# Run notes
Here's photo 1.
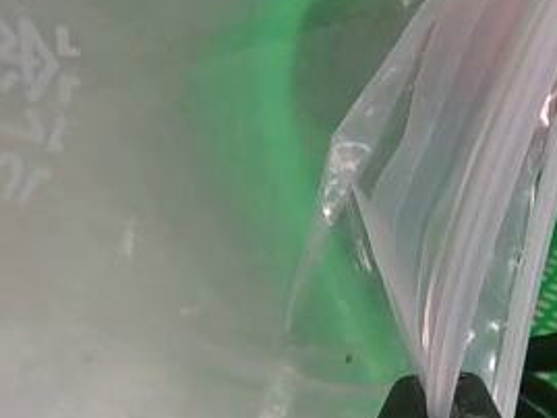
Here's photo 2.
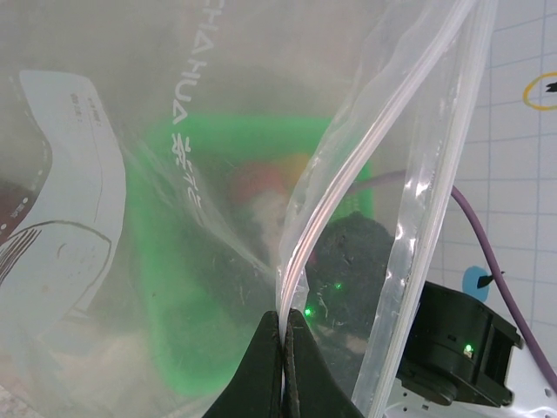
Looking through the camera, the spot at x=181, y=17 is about 39.3 centimetres away.
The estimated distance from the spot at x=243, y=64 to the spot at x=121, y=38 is 16.4 centimetres.
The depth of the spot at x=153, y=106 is 36.9 centimetres.
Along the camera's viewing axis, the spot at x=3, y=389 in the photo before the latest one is 28.7 centimetres out.
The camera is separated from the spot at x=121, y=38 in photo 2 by 34.6 centimetres.
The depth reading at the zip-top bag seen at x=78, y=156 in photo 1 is 29.4 centimetres.
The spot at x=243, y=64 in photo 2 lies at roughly 46.3 centimetres from the camera.
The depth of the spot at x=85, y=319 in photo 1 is 30.1 centimetres.
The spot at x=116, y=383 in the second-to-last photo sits 31.1 centimetres from the camera.
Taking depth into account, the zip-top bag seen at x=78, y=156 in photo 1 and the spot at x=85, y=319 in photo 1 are 5.7 centimetres apart.
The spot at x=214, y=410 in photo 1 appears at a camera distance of 33.8 centimetres.
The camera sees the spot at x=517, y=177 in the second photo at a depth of 64.9 centimetres.
